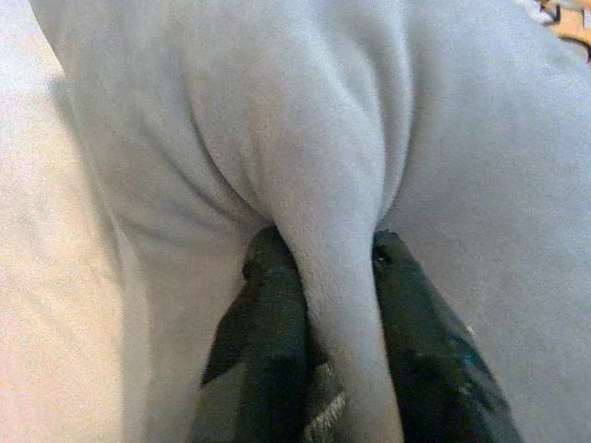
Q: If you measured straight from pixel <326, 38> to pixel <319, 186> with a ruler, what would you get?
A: 37 millimeters
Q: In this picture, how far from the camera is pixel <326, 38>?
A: 85 millimeters
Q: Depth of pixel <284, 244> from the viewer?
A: 79 millimeters
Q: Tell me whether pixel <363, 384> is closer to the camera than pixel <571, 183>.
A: yep
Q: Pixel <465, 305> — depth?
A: 92 millimeters
